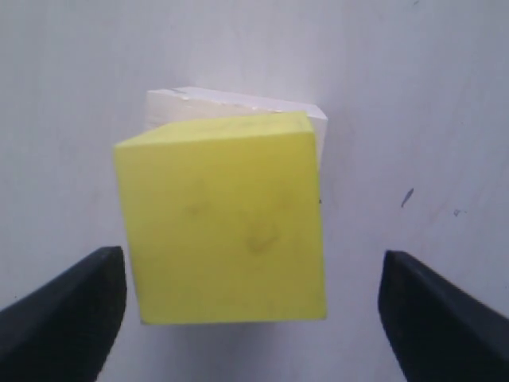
Query: Distance and direction, both horizontal and vertical, from the gripper's aim to the cube at [219, 192]?
Result: 1.1 cm to the left and 2.7 cm up
